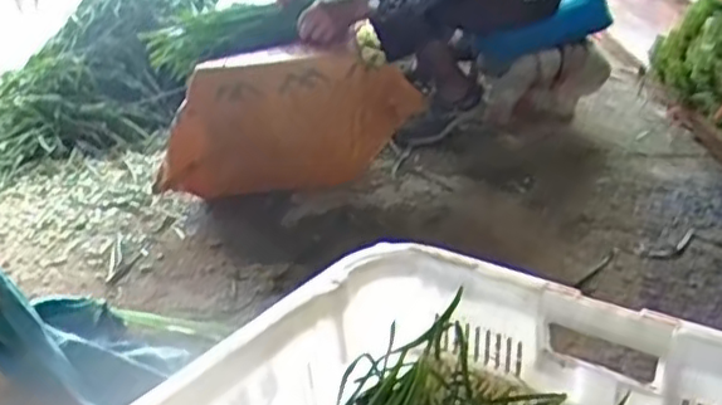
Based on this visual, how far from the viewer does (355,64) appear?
4.752ft

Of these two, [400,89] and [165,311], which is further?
[400,89]

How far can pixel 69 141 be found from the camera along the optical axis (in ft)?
6.07

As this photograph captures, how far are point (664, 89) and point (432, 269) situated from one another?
1.25 m

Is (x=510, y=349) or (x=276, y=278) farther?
(x=276, y=278)

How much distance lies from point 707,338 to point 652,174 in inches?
39.59

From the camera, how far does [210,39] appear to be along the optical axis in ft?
4.94

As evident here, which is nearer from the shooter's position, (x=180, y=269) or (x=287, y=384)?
(x=287, y=384)

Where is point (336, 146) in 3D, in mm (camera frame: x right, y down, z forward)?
(-49, -113, 1531)

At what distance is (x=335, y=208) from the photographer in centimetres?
146.4

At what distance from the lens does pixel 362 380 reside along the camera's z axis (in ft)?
2.38

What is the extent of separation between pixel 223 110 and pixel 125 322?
0.48 metres

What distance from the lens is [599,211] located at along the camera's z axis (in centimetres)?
141.2

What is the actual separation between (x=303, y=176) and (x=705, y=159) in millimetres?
816

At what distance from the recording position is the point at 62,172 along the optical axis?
1.74 m

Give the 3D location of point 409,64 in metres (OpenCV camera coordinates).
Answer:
(0.129, -0.366, 2.019)

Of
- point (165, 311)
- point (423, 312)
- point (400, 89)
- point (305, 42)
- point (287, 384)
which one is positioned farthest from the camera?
point (305, 42)

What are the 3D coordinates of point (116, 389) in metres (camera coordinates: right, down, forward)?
(-0.329, 0.251, 1.021)

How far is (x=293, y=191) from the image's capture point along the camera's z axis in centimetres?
153.9

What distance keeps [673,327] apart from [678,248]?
0.77 metres

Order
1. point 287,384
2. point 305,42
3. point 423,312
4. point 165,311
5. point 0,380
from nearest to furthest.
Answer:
1. point 287,384
2. point 423,312
3. point 0,380
4. point 165,311
5. point 305,42

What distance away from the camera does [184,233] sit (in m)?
1.48

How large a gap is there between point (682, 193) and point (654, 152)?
0.486ft
